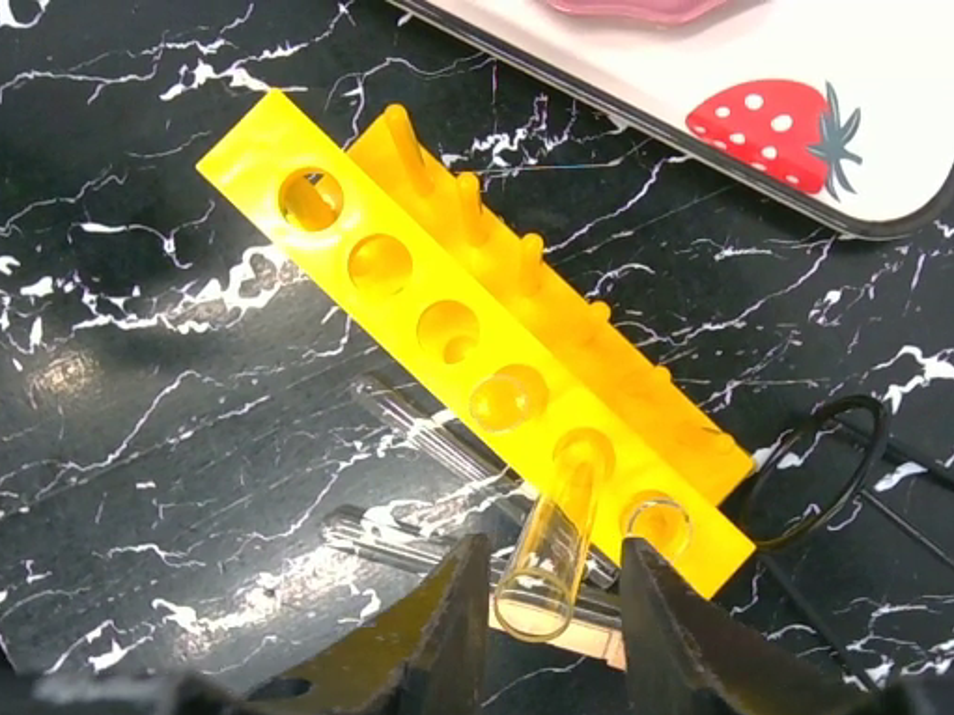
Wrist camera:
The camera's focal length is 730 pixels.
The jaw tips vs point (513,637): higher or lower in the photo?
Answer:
Higher.
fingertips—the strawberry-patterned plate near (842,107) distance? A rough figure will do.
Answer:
30 centimeters.
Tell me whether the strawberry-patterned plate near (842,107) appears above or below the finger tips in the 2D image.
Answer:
Above.
